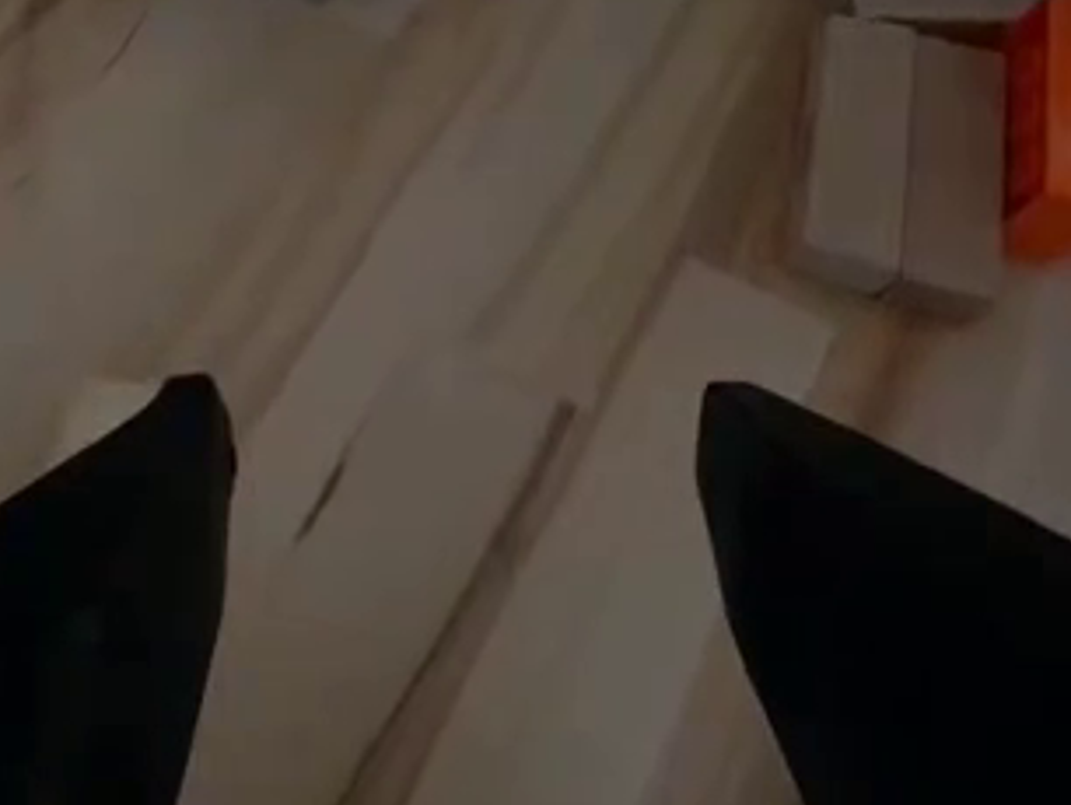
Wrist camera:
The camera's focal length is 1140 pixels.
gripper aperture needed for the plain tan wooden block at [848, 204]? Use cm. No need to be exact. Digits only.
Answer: 3
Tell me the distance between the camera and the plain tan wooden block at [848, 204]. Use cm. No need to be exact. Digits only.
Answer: 29
